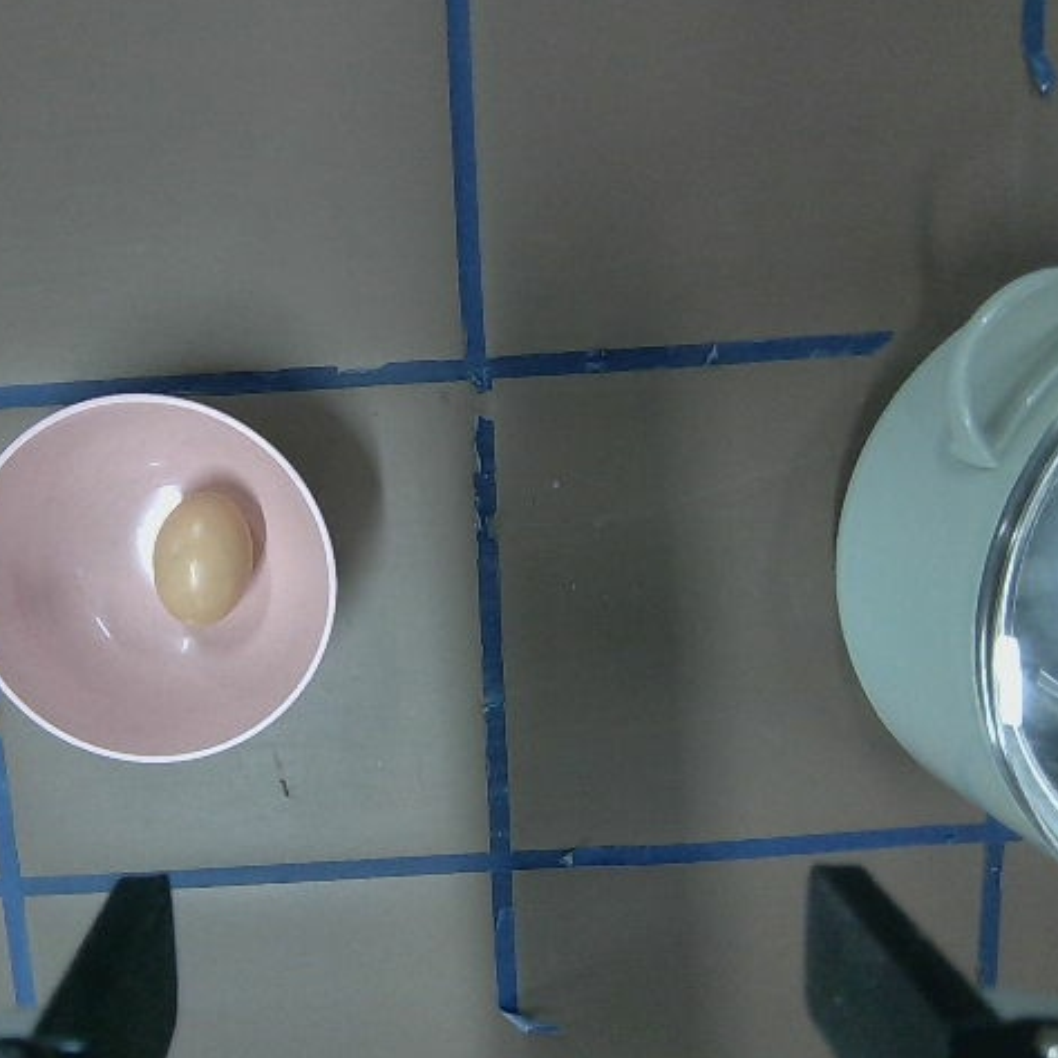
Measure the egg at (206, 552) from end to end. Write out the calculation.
Actual span ≈ 6.1 cm
Edges: (175, 616), (238, 490)
Apparent span = sqrt((238 - 175)^2 + (616 - 490)^2) = 141 px
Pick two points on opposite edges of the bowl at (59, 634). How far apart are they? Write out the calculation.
Actual span ≈ 14.6 cm
Edges: (147, 397), (147, 761)
Apparent span = 761 - 397 = 364 px
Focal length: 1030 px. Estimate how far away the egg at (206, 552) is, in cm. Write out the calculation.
Distance = focal length * actual span / apparent span = 1030 * 6.1 / 141 = 44.6 cm
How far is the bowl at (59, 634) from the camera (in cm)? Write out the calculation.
Distance = focal length * actual span / apparent span = 1030 * 14.6 / 364 = 41.3 cm
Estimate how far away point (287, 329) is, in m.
0.458
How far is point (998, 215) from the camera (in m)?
0.448
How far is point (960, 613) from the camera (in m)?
0.360
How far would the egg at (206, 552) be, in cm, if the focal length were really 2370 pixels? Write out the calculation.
Distance = focal length * actual span / apparent span = 2370 * 6.1 / 141 = 102.5 cm
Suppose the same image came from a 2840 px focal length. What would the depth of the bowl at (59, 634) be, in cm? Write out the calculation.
Distance = focal length * actual span / apparent span = 2840 * 14.6 / 364 = 113.9 cm
